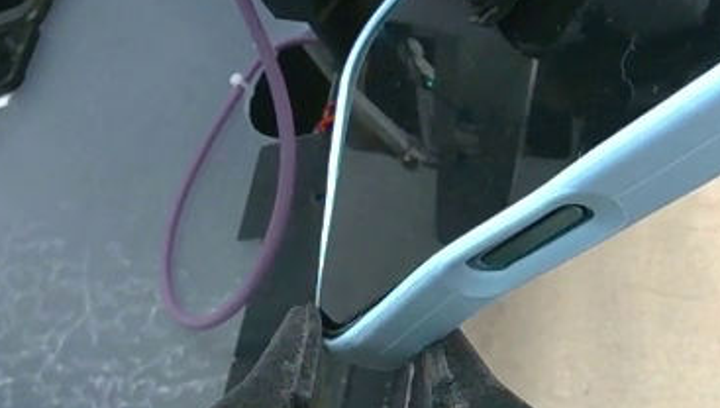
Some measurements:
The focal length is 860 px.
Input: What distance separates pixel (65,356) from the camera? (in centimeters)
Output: Maybe 48.7 centimeters.
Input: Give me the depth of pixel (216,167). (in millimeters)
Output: I'd say 516 millimeters.
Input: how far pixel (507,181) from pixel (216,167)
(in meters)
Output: 0.423 meters
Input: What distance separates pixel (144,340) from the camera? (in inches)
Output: 18.2 inches.
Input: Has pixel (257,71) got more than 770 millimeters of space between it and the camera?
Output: no
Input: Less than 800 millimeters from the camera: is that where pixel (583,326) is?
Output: yes
